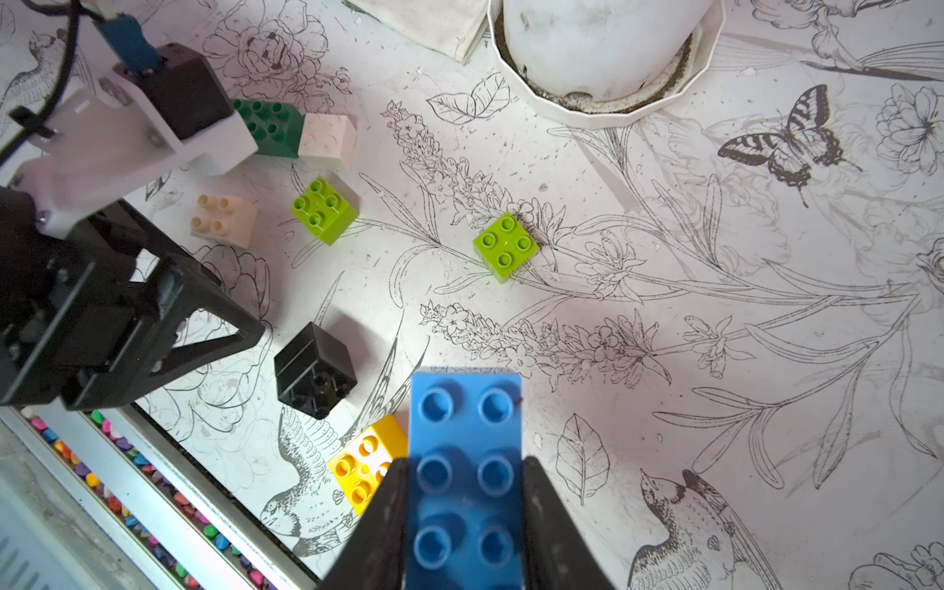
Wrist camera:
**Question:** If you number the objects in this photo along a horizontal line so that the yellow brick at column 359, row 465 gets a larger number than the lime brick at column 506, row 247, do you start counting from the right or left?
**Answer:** right

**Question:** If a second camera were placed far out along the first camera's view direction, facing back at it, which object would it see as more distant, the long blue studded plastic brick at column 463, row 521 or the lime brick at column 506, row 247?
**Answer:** the long blue studded plastic brick

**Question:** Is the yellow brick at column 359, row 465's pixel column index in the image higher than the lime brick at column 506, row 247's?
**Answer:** no

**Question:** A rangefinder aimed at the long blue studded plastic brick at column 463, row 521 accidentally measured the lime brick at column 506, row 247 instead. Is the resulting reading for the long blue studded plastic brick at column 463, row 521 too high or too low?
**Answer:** too high

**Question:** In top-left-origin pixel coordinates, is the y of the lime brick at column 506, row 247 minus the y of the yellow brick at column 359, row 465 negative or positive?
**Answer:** negative

